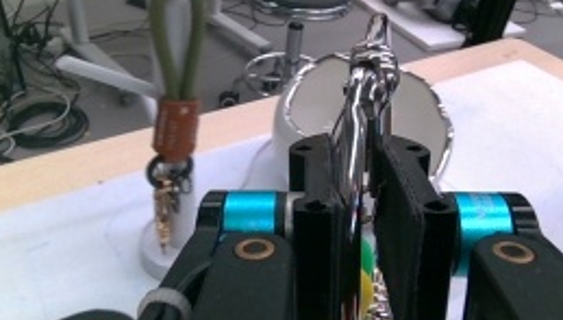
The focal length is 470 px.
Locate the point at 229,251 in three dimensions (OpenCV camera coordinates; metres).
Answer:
(-0.008, 0.013, 0.070)

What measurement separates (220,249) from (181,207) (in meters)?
0.24

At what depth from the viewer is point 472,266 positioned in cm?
7.1

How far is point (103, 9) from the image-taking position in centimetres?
212.8

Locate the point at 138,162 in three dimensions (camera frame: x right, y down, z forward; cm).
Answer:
(-13.0, 0.2, 43.6)

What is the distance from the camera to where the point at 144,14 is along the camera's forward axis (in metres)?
2.15

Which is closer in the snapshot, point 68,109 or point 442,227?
point 442,227

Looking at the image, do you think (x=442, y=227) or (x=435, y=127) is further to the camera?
(x=435, y=127)

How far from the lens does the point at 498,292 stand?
0.201ft

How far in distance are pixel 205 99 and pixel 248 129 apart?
1.20m

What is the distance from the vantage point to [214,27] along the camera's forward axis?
2081 mm

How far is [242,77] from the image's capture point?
1.75 meters

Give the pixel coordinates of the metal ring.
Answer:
(364, 122)

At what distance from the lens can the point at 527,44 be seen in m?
0.77

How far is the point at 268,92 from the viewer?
66.08 inches

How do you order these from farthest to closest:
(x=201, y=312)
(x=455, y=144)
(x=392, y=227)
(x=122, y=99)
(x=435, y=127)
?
1. (x=122, y=99)
2. (x=455, y=144)
3. (x=435, y=127)
4. (x=392, y=227)
5. (x=201, y=312)

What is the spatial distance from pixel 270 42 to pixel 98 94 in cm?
76.1

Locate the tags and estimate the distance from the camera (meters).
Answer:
[366, 290], 0.091 meters
